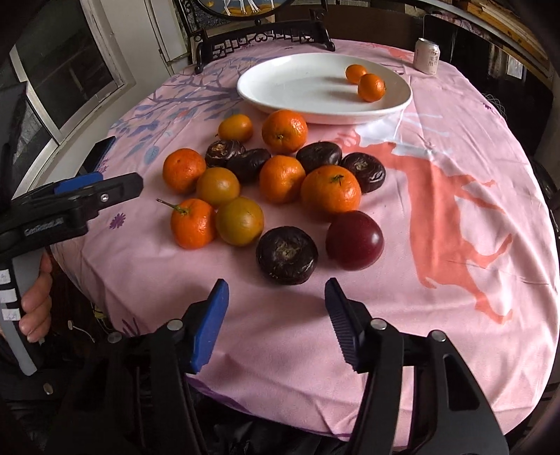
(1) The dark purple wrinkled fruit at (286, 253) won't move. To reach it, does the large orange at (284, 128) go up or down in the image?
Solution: down
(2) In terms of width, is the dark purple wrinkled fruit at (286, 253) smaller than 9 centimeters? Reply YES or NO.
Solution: YES
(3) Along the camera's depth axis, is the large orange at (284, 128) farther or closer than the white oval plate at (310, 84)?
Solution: closer
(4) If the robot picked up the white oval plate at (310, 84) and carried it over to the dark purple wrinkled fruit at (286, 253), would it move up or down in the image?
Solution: down
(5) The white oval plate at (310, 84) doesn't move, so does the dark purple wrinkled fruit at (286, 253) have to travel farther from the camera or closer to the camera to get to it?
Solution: farther
